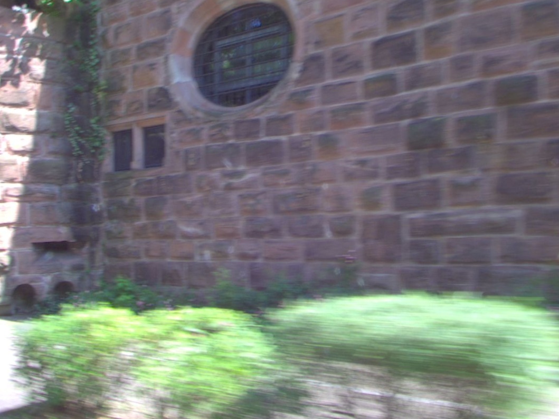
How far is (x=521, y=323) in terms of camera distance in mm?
5524

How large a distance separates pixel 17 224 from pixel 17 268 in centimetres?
79

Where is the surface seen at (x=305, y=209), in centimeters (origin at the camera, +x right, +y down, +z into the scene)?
(42, 1, 810)

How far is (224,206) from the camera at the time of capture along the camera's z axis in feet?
29.6

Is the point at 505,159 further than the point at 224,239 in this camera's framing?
No

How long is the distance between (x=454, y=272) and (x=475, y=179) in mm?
1215

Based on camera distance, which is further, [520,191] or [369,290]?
[369,290]

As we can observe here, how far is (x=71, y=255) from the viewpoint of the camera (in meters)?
10.4

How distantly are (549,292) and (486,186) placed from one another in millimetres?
1495

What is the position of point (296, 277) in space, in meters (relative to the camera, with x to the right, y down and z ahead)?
(0.27, 1.04, 8.17)

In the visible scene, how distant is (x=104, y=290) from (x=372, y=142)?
6.24 m

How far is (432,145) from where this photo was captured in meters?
7.13

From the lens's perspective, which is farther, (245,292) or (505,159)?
(245,292)

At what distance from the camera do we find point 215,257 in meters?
9.09

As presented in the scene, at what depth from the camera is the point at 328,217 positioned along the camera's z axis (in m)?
7.95

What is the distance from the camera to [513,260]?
21.5 ft

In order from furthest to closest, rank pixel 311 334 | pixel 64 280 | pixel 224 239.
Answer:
pixel 64 280 > pixel 224 239 > pixel 311 334

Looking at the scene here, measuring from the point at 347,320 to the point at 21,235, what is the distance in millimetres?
6543

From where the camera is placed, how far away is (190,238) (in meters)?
9.42

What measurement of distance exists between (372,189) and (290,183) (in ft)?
4.62

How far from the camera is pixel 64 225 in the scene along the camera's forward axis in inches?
398

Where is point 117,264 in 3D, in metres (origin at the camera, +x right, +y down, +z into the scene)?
(-3.25, 1.06, 10.42)

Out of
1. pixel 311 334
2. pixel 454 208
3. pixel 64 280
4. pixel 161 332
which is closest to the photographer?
pixel 311 334
